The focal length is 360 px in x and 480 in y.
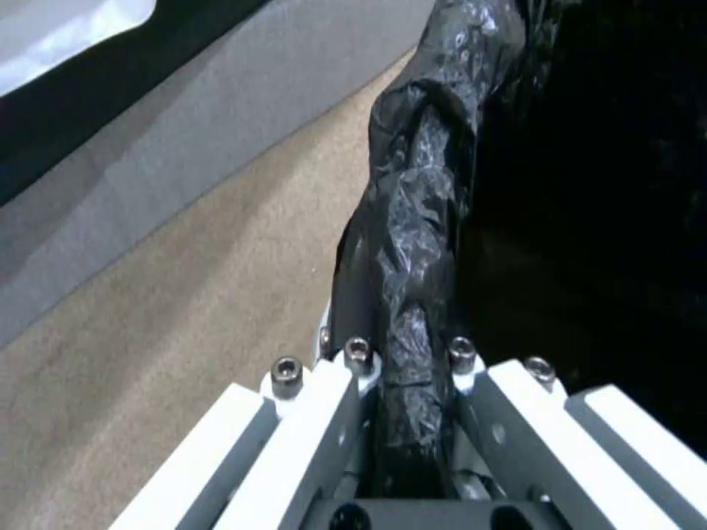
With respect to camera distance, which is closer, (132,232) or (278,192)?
(132,232)

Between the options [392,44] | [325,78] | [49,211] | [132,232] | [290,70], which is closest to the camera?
[49,211]

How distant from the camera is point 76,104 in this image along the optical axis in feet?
0.957

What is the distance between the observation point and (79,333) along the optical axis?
0.437 meters

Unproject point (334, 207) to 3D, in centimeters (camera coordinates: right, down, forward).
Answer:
(-2.9, -6.7, 55.9)

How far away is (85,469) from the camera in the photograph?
37.9 centimetres

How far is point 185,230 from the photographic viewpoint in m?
0.514

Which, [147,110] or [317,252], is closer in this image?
[147,110]

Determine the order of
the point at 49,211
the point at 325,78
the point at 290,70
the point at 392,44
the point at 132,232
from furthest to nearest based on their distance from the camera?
the point at 392,44 > the point at 325,78 > the point at 290,70 > the point at 132,232 > the point at 49,211

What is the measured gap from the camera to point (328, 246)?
529 mm

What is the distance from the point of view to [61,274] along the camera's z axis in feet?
1.394

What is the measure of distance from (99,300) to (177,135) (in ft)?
0.620

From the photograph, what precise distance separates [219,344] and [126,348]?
110 mm

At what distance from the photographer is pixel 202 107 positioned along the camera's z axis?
0.448 meters

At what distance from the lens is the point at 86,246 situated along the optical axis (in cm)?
43.0

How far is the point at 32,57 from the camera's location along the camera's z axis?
225mm

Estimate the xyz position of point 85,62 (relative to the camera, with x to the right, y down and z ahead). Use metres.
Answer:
(-0.211, -0.120, 0.280)

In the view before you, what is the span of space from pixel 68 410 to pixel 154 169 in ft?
0.748

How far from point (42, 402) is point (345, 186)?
1.430 ft

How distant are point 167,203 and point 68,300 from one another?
15.0 cm

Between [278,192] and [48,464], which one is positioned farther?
[278,192]

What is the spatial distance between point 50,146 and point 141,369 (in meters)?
0.216

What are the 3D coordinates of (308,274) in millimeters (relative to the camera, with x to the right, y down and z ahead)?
(-63, 9, 506)
